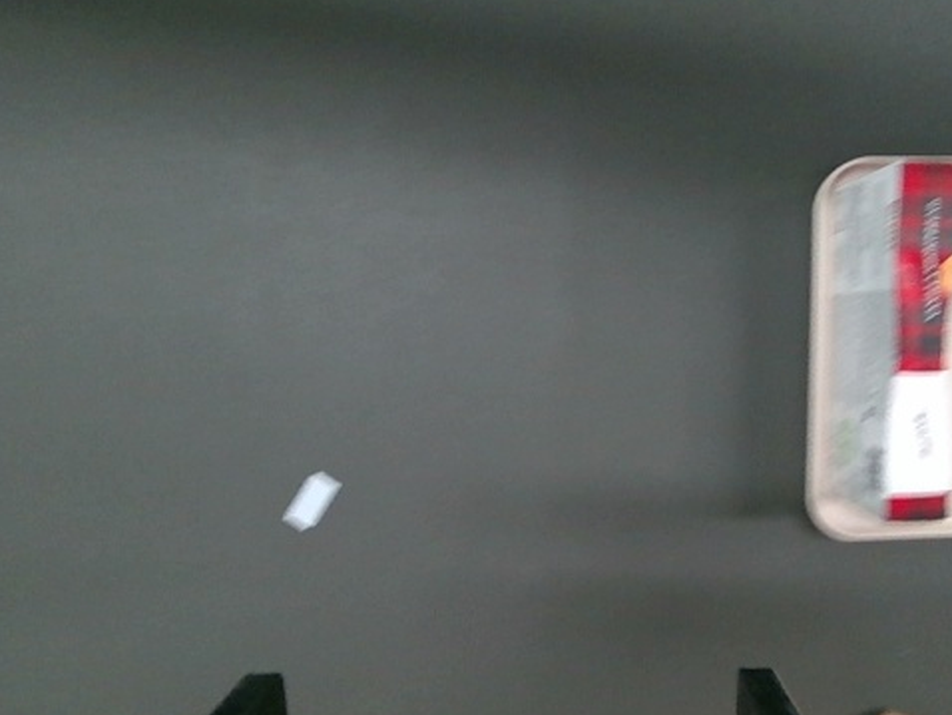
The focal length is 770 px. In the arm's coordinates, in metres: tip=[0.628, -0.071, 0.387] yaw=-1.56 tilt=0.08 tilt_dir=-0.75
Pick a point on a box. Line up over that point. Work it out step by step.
Box: at (923, 341)
Where the gripper would land: (511, 447)
Error right in the picture ≈ 0.241 m
Error up in the picture ≈ 0.069 m
Picture right, in the arm's axes = (cos(yaw), sin(yaw)) = (cos(-1.56), sin(-1.56)) = (0.011, -1.000)
Picture up, in the arm's axes = (-sin(yaw), cos(yaw)) = (1.000, 0.011)
Move = error right * picture right + error up * picture up = 0.241 * (0.011, -1.000) + 0.069 * (1.000, 0.011) = (0.072, -0.240) m
Goal = tip + move = (0.628, -0.071) + (0.072, -0.240) = (0.700, -0.311) m
Distance to move = sqrt(0.072^2 + (-0.240)^2) = 0.251 m
Lined up already (within 0.02 m)? 0.251 >= 0.02, so no
